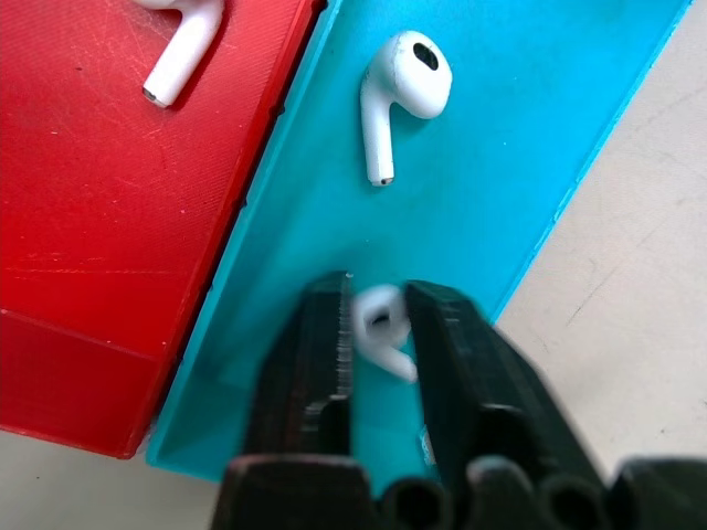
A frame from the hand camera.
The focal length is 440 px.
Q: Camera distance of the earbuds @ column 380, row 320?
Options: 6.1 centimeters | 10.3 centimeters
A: 10.3 centimeters
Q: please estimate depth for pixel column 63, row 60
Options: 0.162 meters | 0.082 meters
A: 0.082 meters
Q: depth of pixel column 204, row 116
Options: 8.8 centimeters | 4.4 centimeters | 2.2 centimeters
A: 8.8 centimeters
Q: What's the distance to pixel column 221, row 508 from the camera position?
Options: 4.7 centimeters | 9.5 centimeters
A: 4.7 centimeters
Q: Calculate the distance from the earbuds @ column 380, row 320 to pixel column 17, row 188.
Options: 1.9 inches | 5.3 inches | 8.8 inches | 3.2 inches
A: 3.2 inches
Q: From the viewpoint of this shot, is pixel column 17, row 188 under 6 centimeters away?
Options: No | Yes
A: No
